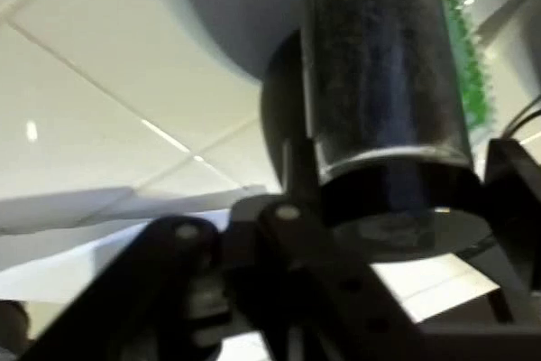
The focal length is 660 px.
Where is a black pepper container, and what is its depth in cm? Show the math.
Location: (381, 94)
Opposite edges: (303, 61), (449, 40)
Apparent size = √((449 - 303)² + (61 - 40)²) = 148 px
True size ≈ 4.1 cm
Depth = focal length · true size / apparent size = 660 · 4.1 / 148 = 18.3 cm
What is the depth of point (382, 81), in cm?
17.2
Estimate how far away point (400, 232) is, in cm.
16.4
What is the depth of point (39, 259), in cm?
44.7
